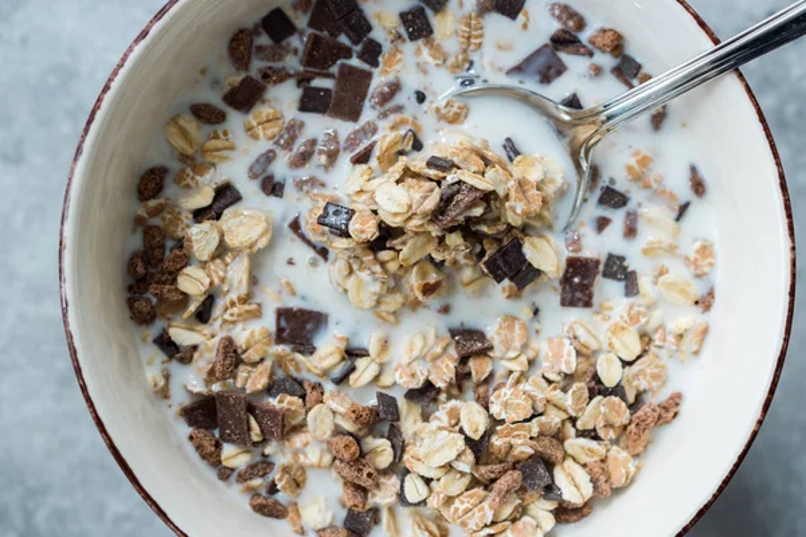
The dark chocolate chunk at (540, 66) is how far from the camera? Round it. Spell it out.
Thirty-two centimetres
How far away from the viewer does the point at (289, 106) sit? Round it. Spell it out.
Thirty-two centimetres
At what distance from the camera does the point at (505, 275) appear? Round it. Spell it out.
Thirty-one centimetres
